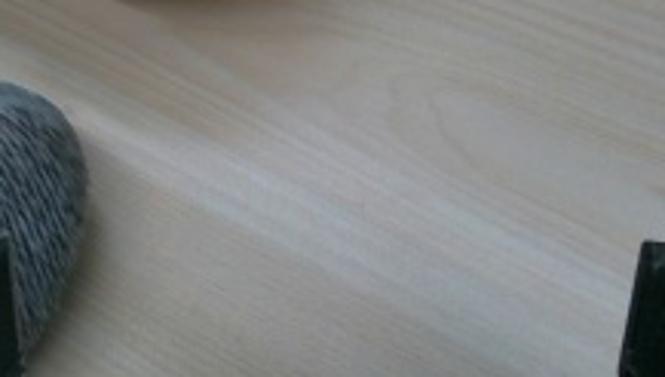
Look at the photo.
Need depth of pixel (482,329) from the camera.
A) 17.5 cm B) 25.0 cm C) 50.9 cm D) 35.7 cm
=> A) 17.5 cm
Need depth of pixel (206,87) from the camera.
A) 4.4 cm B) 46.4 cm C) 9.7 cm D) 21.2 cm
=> D) 21.2 cm
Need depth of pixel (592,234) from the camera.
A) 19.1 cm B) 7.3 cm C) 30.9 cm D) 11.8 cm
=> A) 19.1 cm
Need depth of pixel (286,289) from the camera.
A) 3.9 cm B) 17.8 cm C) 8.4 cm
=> B) 17.8 cm
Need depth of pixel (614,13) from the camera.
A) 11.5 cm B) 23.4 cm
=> B) 23.4 cm
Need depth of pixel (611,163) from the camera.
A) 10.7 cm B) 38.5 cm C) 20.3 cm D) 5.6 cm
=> C) 20.3 cm
